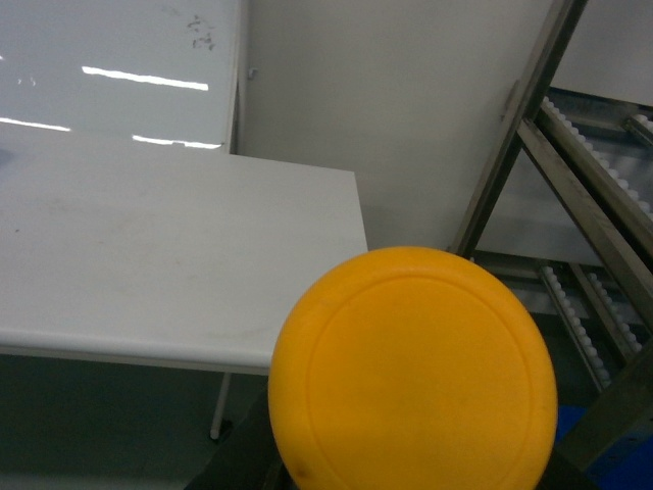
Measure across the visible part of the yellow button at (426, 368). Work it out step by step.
Physical span ≈ 4.5 cm
Opposite edges: (271, 368), (551, 368)
Span in the image = 551 - 271 = 280 px
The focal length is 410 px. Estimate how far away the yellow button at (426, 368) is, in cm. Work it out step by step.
Distance from the camera = focal length · physical span / span in the image = 410 · 4.5 / 280 = 6.6 cm
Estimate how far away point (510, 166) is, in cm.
101.9
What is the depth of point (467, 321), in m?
0.07
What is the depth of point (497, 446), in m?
0.06
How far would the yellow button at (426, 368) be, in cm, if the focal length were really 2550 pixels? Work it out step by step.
Distance from the camera = focal length · physical span / span in the image = 2550 · 4.5 / 280 = 41.0 cm
